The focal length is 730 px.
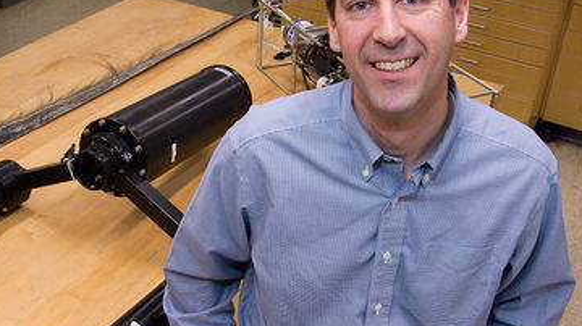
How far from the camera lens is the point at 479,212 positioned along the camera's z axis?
1021 millimetres

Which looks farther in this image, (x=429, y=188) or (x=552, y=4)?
(x=552, y=4)

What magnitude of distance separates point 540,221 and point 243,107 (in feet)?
2.92

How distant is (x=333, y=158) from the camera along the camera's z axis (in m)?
1.01

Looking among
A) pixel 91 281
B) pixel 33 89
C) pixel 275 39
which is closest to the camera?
pixel 91 281

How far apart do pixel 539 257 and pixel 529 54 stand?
2.52 meters

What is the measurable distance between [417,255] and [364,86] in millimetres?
248

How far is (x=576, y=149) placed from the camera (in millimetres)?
3785

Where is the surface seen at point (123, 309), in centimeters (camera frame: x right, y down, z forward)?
(-31, 27, 134)

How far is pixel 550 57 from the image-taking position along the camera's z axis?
11.5ft

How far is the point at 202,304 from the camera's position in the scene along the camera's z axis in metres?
1.14

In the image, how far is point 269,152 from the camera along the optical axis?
1.02 m

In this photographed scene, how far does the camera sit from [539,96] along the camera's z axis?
11.8 feet

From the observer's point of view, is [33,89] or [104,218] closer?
[104,218]

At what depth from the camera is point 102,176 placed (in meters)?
1.53

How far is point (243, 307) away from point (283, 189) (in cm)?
29

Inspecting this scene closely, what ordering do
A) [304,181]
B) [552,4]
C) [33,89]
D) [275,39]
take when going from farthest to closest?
1. [552,4]
2. [275,39]
3. [33,89]
4. [304,181]

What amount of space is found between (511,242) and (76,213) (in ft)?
3.13

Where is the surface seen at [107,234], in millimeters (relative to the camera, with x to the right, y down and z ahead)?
(-391, 153, 1533)

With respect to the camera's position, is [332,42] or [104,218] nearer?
[332,42]

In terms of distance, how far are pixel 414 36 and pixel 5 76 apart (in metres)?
1.44

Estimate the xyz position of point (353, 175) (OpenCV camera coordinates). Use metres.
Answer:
(0.08, 0.02, 1.01)

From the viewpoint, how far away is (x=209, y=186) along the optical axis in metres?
1.07
